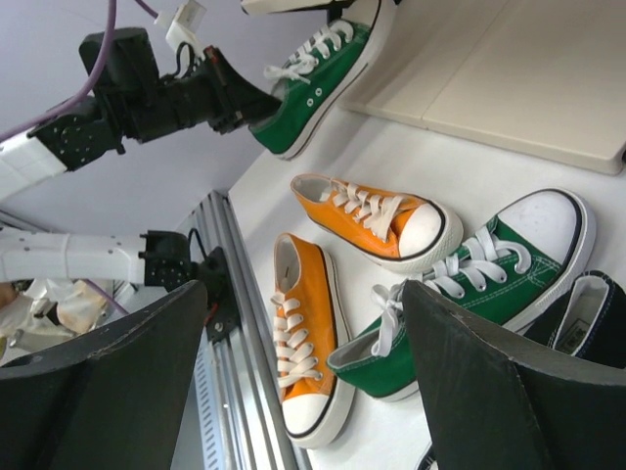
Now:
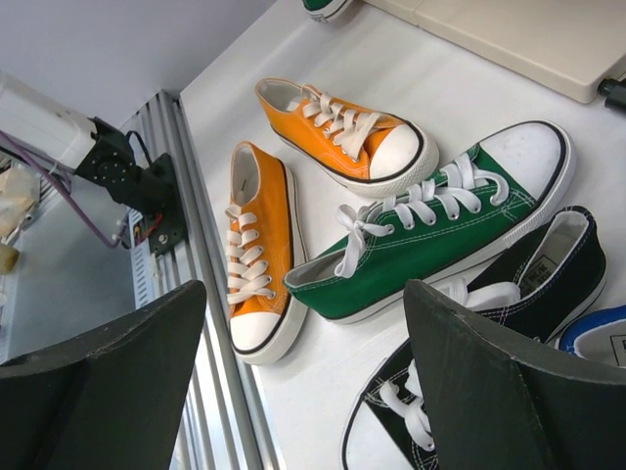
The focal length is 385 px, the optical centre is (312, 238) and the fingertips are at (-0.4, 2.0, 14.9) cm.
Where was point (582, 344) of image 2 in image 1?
out of view
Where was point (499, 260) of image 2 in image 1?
[533, 327]
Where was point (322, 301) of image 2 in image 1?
[366, 379]
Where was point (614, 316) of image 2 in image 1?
out of view
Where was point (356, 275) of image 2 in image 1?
[394, 353]
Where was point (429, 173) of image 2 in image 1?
[455, 247]
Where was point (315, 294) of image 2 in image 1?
[358, 373]
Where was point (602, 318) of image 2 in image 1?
out of view
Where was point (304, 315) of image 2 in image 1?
[352, 395]
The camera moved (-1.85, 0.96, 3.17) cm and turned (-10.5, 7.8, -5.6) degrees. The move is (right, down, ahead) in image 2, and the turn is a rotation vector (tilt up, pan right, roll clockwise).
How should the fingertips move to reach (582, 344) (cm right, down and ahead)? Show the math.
Same point in image 1: out of view, so can't triangulate
Estimated depth ≈ 24.2 cm
Right of the camera ≈ 17.2 cm
Down from the camera ≈ 6.8 cm
From the fingertips = (right, down, depth) - fingertips = (17.2, 6.8, 24.2) - (-0.4, 2.0, 14.9) = (17.6, 4.8, 9.3) cm
Would the fingertips close on that exact spot? no
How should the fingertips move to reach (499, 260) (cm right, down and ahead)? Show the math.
Same point in image 1: (533, 327)
Lens distortion: small
Without the rotation = (533, 327) rotated by (10.5, -7.8, 5.6) degrees = (458, 268)
Parallax in x = 458 - 499 = -41 px
Pixels from centre = 458 - 312 = 146 px
Depth = (focal length · move right - pixels from centre · move ahead) / parallax = (385 · (-1.85) - 146 · 3.17) / (-41) = (-712.25 - 462.82) / (-41) = -1175.07 / (-41) = 28.7 cm
Right of the camera = (x - centre x) · depth / focal length = (499 - 312) · 28.7 / 385 = 13.9 cm
Down from the camera = (y - centre y) · depth / focal length = (260 - 238) · 28.7 / 385 = 1.6 cm
From the fingertips = (right, down, depth) - fingertips = (13.9, 1.6, 28.7) - (-0.4, 2.0, 14.9) = (14.3, -0.4, 13.8) cm
Would the fingertips close on that exact spot? no
